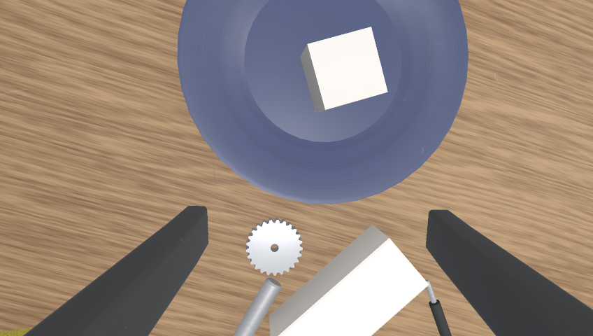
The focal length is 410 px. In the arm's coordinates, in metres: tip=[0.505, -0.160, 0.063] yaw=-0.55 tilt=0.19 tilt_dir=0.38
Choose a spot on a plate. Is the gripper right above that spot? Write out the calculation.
Plate: pixel (275, 103)
Spot straight below the gripper: (292, 189)
Gap right in the picture ≈ -0.011 m
Gap up in the picture ≈ 0.056 m
Picture right, in the arm's axes = (cos(yaw), sin(yaw)) = (cos(-0.55), sin(-0.55)) = (0.853, -0.523)
Picture up, in the arm's axes = (-sin(yaw), cos(yaw)) = (0.523, 0.853)
Move = gap right · picture right + gap up · picture up = -0.011 · (0.853, -0.523) + 0.056 · (0.523, 0.853) = (0.020, 0.054) m
Goal = tip + move = (0.505, -0.160) + (0.020, 0.054) = (0.525, -0.106) m
Length of the move = √(0.020² + 0.054²) = 0.058 m
Lined up (within 0.02 m)? 0.058 ≥ 0.02, so no
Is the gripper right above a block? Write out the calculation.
Block: pixel (351, 292)
Spot straight below the gripper: (292, 189)
Gap right in the picture ≈ 0.035 m
Gap up in the picture ≈ -0.062 m
Picture right, in the arm's axes = (cos(yaw), sin(yaw)) = (cos(-0.55), sin(-0.55)) = (0.853, -0.523)
Picture up, in the arm's axes = (-sin(yaw), cos(yaw)) = (0.523, 0.853)
Move = gap right · picture right + gap up · picture up = 0.035 · (0.853, -0.523) + (-0.062) · (0.523, 0.853) = (-0.003, -0.071) m
Goal = tip + move = (0.505, -0.160) + (-0.003, -0.071) = (0.502, -0.231) m
Length of the move = √((-0.003)² + (-0.071)²) = 0.071 m
Lined up (within 0.02 m)? 0.071 ≥ 0.02, so no
